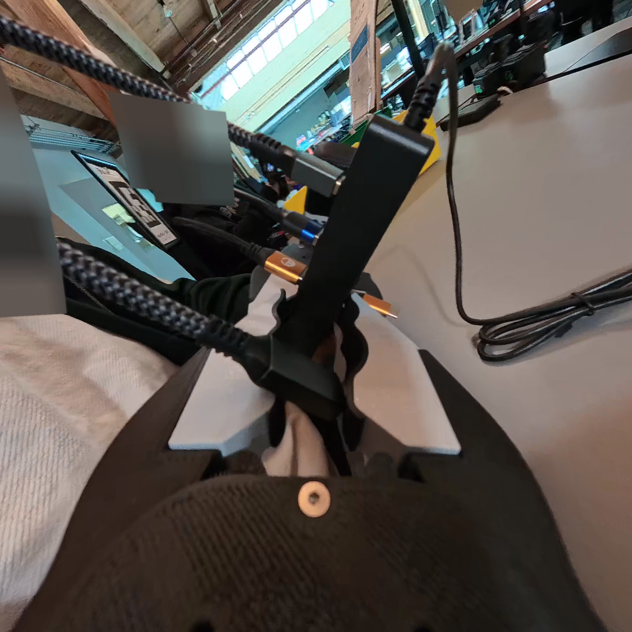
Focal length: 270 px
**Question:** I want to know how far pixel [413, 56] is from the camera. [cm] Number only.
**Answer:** 132.3

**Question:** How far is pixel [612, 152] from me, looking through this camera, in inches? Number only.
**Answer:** 10.1

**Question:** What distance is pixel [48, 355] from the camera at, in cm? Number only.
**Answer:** 21.7

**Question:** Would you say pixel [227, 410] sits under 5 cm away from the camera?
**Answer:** No.

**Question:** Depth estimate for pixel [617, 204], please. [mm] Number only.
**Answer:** 210

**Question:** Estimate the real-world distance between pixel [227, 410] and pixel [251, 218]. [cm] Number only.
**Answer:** 111.1

